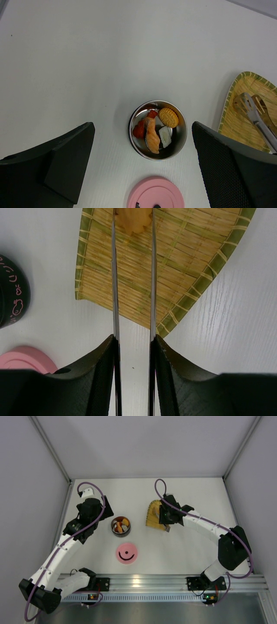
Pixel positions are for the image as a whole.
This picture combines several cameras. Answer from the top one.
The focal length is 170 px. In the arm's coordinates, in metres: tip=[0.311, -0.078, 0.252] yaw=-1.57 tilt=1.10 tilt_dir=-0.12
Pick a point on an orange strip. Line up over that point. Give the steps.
Orange strip: pixel (151, 132)
Where the gripper would land: (119, 135)
Error right in the picture ≈ 0.060 m
Error up in the picture ≈ 0.005 m
Picture right, in the arm's axes = (cos(yaw), sin(yaw)) = (cos(-1.57), sin(-1.57)) = (0.001, -1.000)
Picture up, in the arm's axes = (-sin(yaw), cos(yaw)) = (1.000, 0.001)
Move = error right × picture right + error up × picture up = 0.060 × (0.001, -1.000) + 0.005 × (1.000, 0.001) = (0.005, -0.060) m
Goal = tip + move = (0.311, -0.078) + (0.005, -0.060) = (0.316, -0.138) m
Distance to move = √(0.005² + (-0.060)²) = 0.060 m
Lined up before the move (within 0.02 m)? 0.060 ≥ 0.02, so no
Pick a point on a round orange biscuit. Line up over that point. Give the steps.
Round orange biscuit: pixel (168, 117)
Where the gripper would land: (119, 135)
Error right in the picture ≈ 0.099 m
Error up in the picture ≈ 0.037 m
Picture right, in the arm's axes = (cos(yaw), sin(yaw)) = (cos(-1.57), sin(-1.57)) = (0.001, -1.000)
Picture up, in the arm's axes = (-sin(yaw), cos(yaw)) = (1.000, 0.001)
Move = error right × picture right + error up × picture up = 0.099 × (0.001, -1.000) + 0.037 × (1.000, 0.001) = (0.037, -0.099) m
Goal = tip + move = (0.311, -0.078) + (0.037, -0.099) = (0.348, -0.177) m
Distance to move = √(0.037² + (-0.099)²) = 0.106 m
Lined up before the move (within 0.02 m)? 0.106 ≥ 0.02, so no
